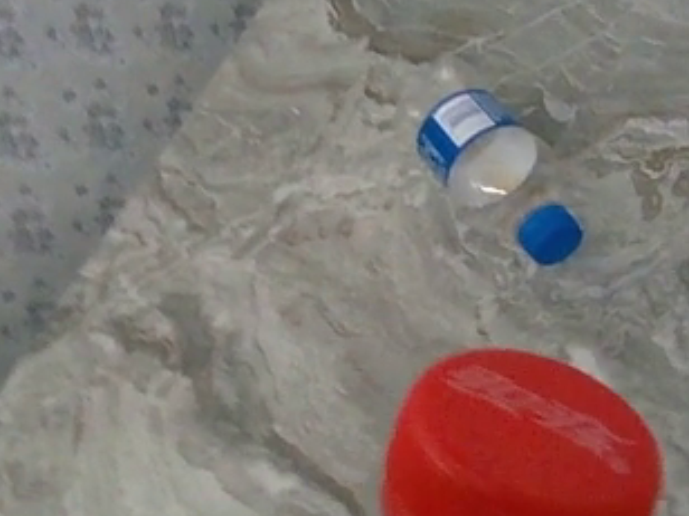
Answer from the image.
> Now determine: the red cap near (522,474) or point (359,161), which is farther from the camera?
point (359,161)
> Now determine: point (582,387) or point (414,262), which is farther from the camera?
point (414,262)
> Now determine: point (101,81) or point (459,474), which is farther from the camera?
point (101,81)
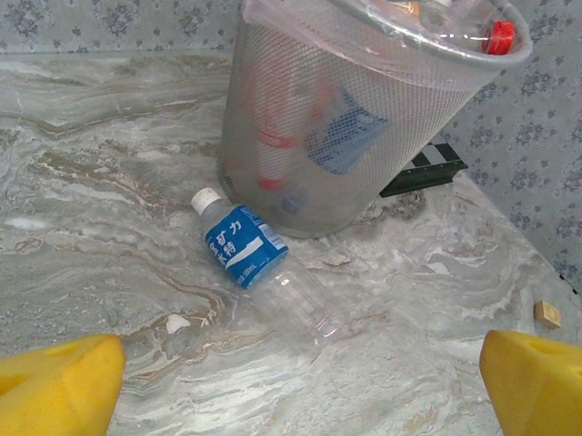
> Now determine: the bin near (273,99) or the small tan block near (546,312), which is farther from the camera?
small tan block
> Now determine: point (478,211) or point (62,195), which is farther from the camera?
point (478,211)
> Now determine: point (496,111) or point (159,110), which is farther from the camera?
point (496,111)
